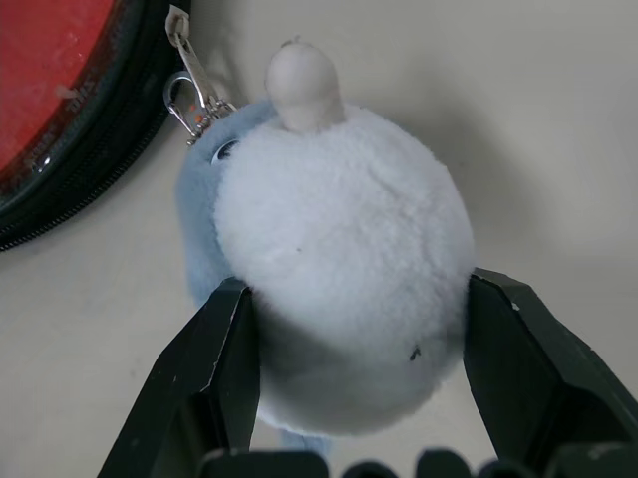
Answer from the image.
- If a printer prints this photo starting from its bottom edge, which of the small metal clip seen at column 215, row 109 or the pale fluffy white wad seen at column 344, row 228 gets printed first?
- the pale fluffy white wad
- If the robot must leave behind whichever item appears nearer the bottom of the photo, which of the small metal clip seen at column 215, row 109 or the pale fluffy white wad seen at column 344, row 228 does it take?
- the small metal clip
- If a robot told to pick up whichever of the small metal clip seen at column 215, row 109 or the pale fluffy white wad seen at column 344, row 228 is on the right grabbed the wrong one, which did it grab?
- the small metal clip
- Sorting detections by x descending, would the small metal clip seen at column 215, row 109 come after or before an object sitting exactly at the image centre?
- after
